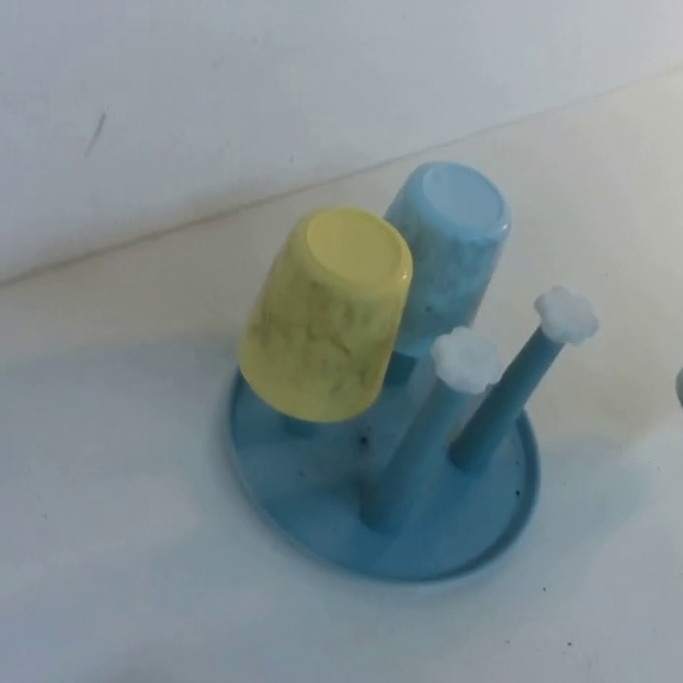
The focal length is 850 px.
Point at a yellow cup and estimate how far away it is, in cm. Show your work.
Position in the image: (318, 345)
Edges: (291, 414), (369, 214)
Span in the image = √((369 − 291)² + (414 − 214)²) = 215 px
True span ≈ 10.3 cm
Depth = focal length × true span / span in the image = 850 × 10.3 / 215 = 40.7 cm
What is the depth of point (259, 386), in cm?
40.9
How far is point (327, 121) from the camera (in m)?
0.581
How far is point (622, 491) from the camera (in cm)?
54.4
